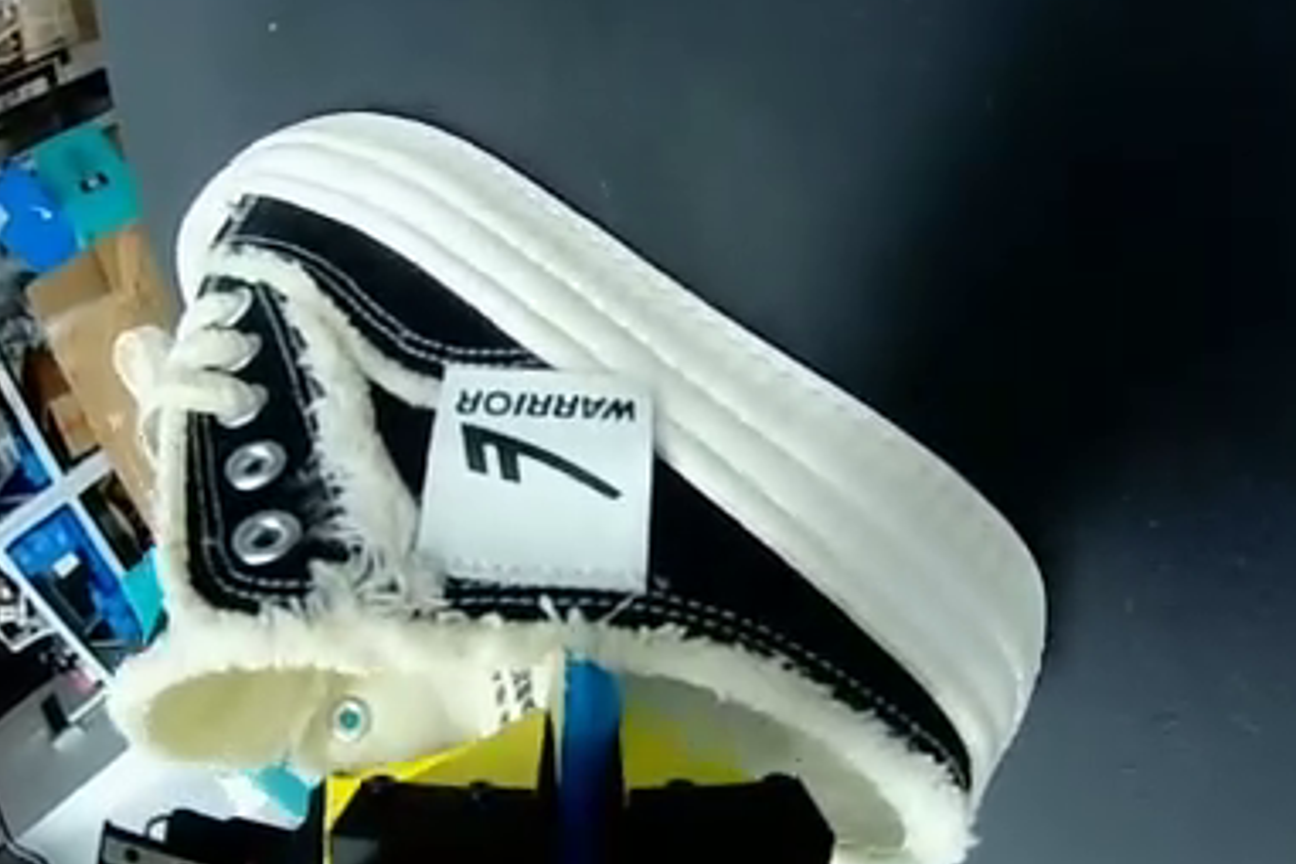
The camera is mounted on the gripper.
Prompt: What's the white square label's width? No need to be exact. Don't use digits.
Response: three centimetres

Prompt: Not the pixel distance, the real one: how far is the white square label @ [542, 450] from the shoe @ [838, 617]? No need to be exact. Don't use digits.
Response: five centimetres

